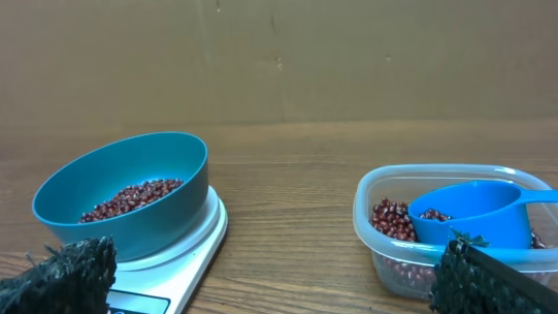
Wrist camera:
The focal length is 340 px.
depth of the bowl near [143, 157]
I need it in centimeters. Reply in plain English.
Roughly 41.4 centimeters.

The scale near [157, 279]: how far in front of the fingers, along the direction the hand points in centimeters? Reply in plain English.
Still 15.2 centimeters.

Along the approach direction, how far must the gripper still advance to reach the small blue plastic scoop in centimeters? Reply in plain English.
About 17.6 centimeters.

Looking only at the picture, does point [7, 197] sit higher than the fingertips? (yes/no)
Yes.

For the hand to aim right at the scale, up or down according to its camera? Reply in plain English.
The answer is down.

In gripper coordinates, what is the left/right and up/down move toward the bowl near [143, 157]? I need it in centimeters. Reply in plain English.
Go 17.1 centimeters to the left and 12.8 centimeters down.

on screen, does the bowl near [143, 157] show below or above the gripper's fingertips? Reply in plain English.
In the image, the bowl near [143, 157] is above the gripper's fingertips.

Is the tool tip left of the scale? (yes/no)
No

